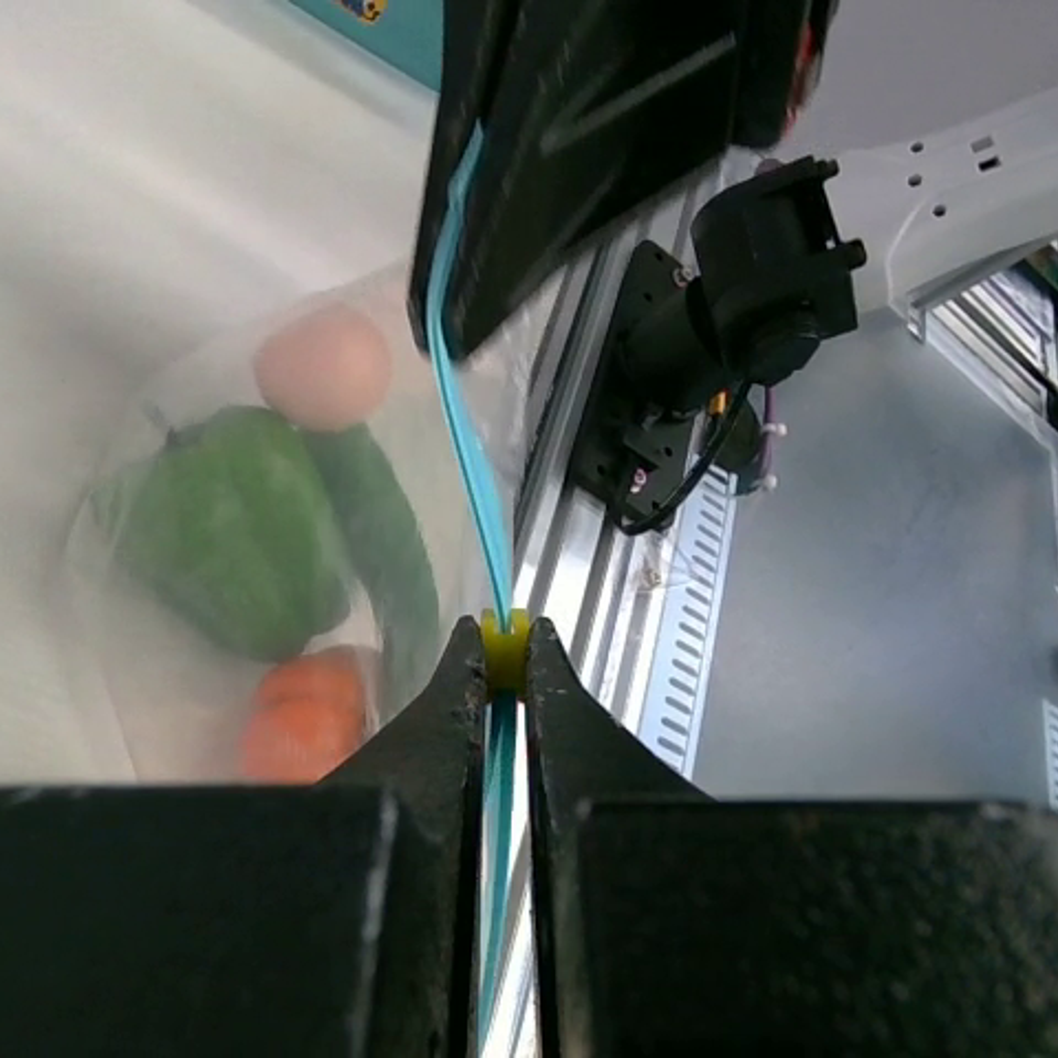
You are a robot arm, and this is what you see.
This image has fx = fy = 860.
How wide is the food at [225, 523], for grasping purposes? Answer: 0.077 metres
Quick one: depth of the food at [225, 523]? Answer: 0.340 metres
